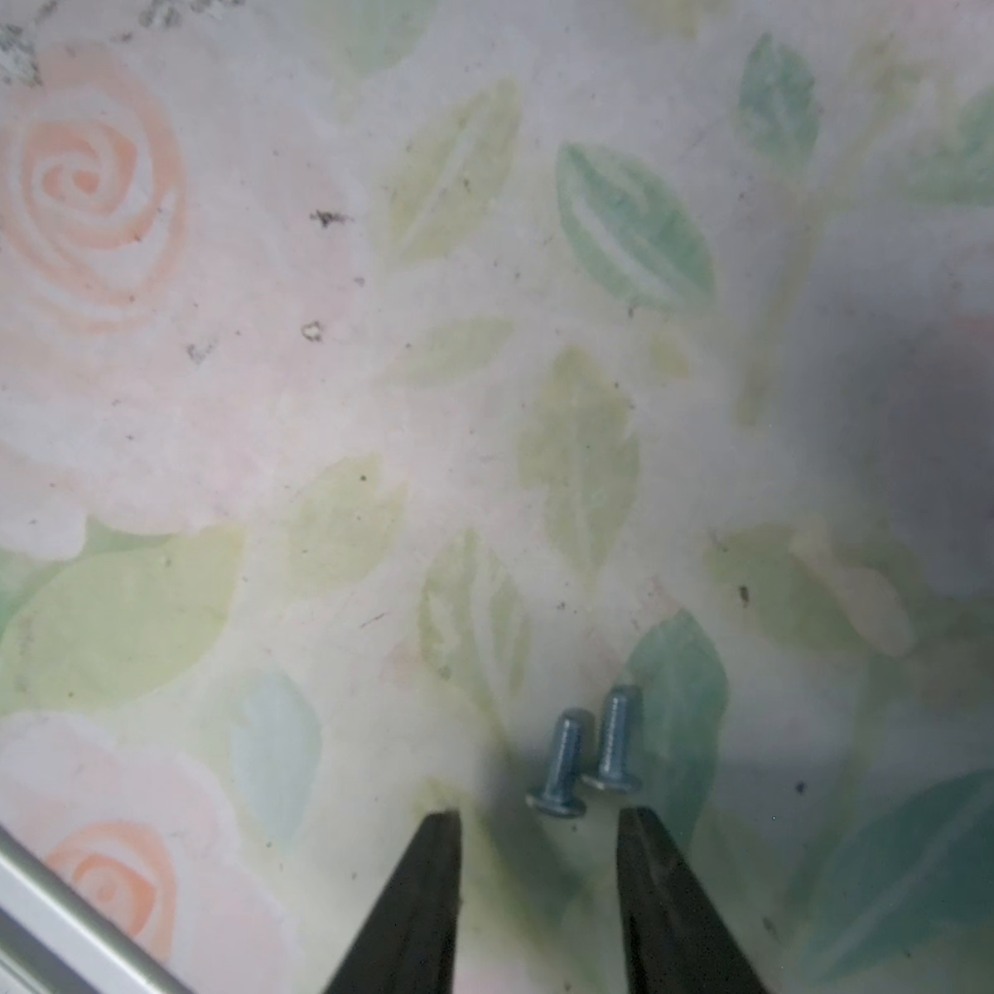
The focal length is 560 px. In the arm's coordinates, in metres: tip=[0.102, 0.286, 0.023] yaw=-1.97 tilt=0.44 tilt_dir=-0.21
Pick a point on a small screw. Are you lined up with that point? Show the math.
Small screw: at (608, 778)
Going straight down, the gripper lands at: (530, 788)
Offset right in the image: about 0.014 m
Offset up in the image: about 0.003 m
Image right, in the arm's axes = (cos(yaw), sin(yaw)) = (cos(-1.97), sin(-1.97)) = (-0.389, -0.921)
Image up, in the arm's axes = (-sin(yaw), cos(yaw)) = (0.921, -0.389)
Move = offset right * image right + offset up * image up = 0.014 * (-0.389, -0.921) + 0.003 * (0.921, -0.389) = (-0.003, -0.014) m
Target = tip + move = (0.102, 0.286) + (-0.003, -0.014) = (0.099, 0.272) m
Distance to move = sqrt((-0.003)^2 + (-0.014)^2) = 0.014 m
Lined up (within 0.02 m)? 0.014 < 0.02, so yes
